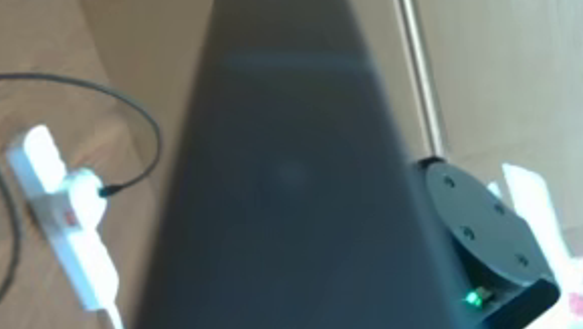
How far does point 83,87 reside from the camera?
841 millimetres

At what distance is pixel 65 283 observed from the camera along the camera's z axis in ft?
2.157

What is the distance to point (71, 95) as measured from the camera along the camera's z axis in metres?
0.798

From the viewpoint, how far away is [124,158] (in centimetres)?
92.6

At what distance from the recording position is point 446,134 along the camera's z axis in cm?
100.1

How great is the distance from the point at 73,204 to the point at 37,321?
0.113 meters

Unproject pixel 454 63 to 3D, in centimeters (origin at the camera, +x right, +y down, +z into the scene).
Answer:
(23.0, -14.4, 95.8)

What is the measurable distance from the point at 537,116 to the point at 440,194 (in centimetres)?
80.7

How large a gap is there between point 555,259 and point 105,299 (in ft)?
2.409

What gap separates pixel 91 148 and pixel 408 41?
464mm

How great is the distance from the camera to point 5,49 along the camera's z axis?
65.5 cm

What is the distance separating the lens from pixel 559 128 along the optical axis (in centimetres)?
100.3

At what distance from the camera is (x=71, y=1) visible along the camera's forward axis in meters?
0.887

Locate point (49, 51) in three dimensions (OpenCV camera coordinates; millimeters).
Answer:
(-292, -136, 764)

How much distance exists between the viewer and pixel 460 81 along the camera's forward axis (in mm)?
970

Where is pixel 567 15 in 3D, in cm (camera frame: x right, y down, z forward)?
(37.7, -20.6, 93.6)
